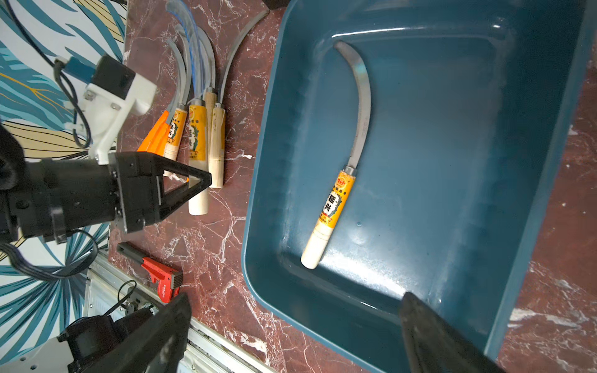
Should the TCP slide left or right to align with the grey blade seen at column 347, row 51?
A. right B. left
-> A.
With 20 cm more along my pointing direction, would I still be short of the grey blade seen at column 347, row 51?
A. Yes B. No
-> A.
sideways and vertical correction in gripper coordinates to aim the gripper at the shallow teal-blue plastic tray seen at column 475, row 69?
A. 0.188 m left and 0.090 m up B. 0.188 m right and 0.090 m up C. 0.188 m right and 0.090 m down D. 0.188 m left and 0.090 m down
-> B.
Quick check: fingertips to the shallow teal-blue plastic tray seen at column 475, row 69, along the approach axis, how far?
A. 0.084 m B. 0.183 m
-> B.
